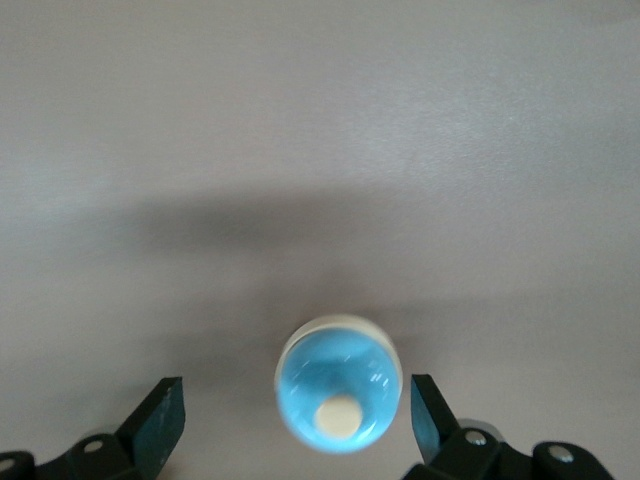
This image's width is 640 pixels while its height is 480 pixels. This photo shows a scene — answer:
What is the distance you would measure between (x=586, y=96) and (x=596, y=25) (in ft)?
0.10

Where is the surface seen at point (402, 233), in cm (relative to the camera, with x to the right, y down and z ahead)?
(4.0, -0.4, 19.2)

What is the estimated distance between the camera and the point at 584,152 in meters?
0.18

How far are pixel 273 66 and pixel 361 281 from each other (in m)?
0.11

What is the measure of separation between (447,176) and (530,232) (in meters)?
0.05

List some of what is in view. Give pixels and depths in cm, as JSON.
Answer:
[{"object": "blue bell", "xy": [339, 385], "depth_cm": 17.0}, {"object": "bench", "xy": [321, 120], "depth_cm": 18.5}]

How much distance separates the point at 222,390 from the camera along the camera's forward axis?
0.21 meters

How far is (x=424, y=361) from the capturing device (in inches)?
7.98

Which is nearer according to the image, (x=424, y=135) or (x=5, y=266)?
(x=424, y=135)

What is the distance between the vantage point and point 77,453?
0.10 meters

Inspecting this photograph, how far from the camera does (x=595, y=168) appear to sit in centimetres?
18.3

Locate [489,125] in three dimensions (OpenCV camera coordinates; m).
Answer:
(0.079, -0.055, 0.182)

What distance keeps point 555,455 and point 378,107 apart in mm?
149

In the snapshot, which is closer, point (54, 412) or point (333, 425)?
point (333, 425)

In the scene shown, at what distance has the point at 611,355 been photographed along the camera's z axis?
19.6cm

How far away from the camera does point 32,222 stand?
0.20m

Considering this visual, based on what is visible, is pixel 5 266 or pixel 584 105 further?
pixel 5 266

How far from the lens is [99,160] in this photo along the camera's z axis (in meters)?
0.19
